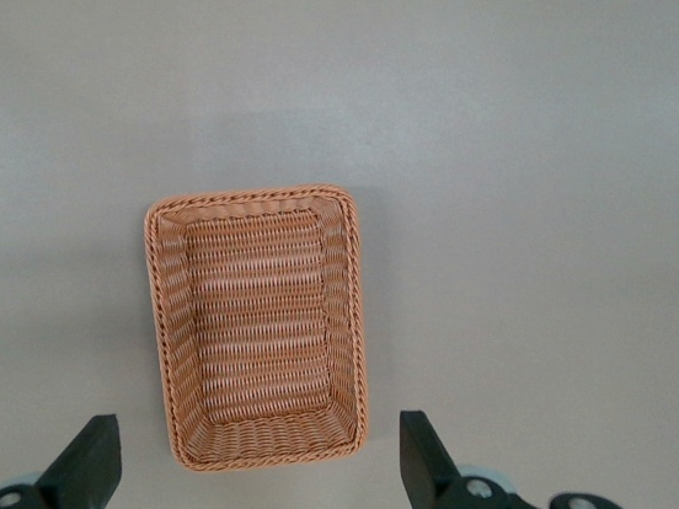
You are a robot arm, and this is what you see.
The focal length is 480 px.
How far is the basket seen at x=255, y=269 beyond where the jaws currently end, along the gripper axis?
roughly 43.7 cm
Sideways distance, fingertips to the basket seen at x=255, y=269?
3.1 cm left
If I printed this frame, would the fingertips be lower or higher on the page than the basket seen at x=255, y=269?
lower
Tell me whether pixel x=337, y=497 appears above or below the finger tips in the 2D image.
below
